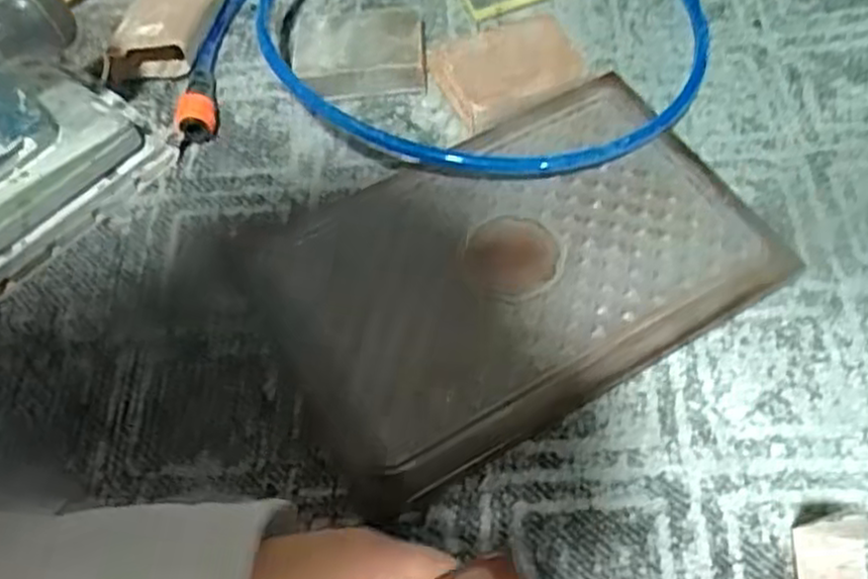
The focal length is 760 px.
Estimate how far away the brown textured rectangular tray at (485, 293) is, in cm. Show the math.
Endpoints: (308, 412), (724, 181)
Actual size ≈ 30.7 cm
Apparent size = √((724 - 308)² + (412 - 181)²) = 476 px
Distance from the camera = focal length · actual size / apparent size = 760 · 30.7 / 476 = 49.0 cm
